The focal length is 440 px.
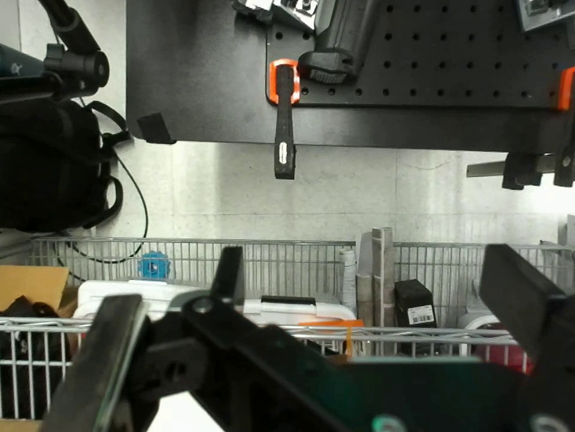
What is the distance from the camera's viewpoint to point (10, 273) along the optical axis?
0.944 meters

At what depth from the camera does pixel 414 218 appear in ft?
3.932

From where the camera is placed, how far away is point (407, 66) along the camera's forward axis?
0.418 m

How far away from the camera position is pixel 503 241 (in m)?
1.190

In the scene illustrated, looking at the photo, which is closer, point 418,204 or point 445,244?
point 445,244

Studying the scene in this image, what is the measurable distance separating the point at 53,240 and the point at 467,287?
107.0 centimetres

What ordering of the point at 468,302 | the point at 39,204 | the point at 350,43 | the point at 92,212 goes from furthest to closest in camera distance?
1. the point at 92,212
2. the point at 468,302
3. the point at 39,204
4. the point at 350,43

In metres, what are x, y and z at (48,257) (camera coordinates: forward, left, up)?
(1.175, 0.639, -0.111)

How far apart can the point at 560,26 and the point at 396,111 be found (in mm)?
165

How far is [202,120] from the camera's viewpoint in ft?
1.447

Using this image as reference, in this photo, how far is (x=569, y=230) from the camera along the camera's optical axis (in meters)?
1.099

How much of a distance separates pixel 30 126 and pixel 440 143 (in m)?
0.824

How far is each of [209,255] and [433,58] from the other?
0.866 m

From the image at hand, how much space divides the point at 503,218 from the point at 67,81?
1130 mm

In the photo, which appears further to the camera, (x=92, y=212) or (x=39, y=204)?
(x=92, y=212)

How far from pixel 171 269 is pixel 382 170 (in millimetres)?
639

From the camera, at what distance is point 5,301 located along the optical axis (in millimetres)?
905

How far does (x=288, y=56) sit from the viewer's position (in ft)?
1.373

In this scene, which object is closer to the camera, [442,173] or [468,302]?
[468,302]

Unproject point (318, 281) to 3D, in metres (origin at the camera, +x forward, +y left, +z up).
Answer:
(1.127, -0.079, -0.168)

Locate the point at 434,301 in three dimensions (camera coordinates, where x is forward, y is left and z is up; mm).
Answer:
(1104, -369, -214)

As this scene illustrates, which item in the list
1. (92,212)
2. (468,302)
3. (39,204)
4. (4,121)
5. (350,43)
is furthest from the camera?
(92,212)

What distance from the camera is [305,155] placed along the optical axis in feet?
3.939
